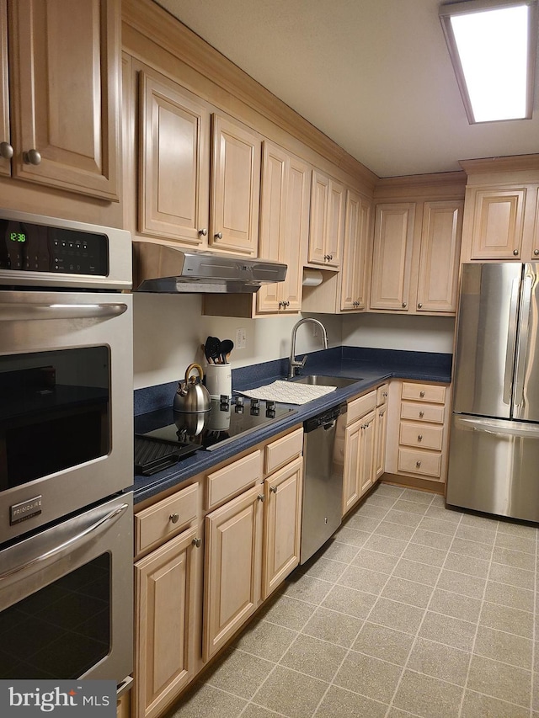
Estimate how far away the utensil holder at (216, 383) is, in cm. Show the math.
Edges: (217, 364), (217, 399)
True size ≈ 18.1 cm
Apparent size = 399 - 364 = 35 px
Focal length ≈ 530 px
Distance = focal length · true size / apparent size = 530 · 18.1 / 35 = 274.1 cm
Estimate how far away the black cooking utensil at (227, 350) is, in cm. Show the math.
Edges: (227, 339), (225, 363)
True size ≈ 12.6 cm
Apparent size = √((227 - 225)² + (363 - 339)²) = 24 px
Distance = focal length · true size / apparent size = 530 · 12.6 / 24 = 278.2 cm
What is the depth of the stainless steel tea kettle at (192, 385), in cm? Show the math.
Edges: (192, 362), (192, 413)
True size ≈ 22.9 cm
Apparent size = 413 - 362 = 51 px
Distance = focal length · true size / apparent size = 530 · 22.9 / 51 = 238.0 cm
